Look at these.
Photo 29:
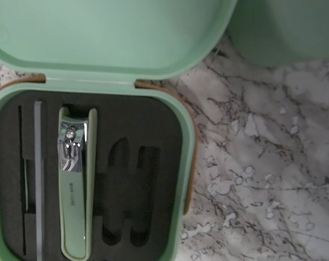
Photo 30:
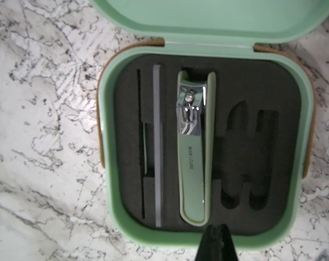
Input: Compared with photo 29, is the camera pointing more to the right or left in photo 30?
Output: Left
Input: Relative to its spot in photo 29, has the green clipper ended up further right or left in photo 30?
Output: Right
